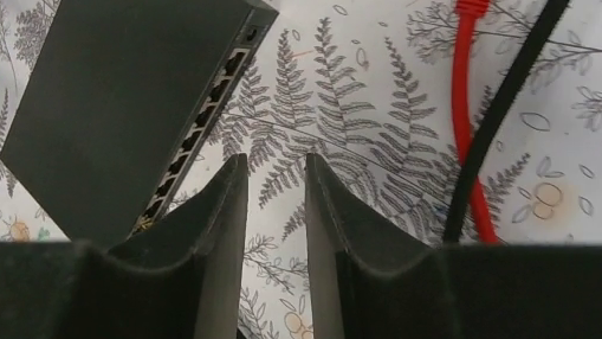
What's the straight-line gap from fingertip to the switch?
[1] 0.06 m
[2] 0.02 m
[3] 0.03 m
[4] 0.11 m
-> 4
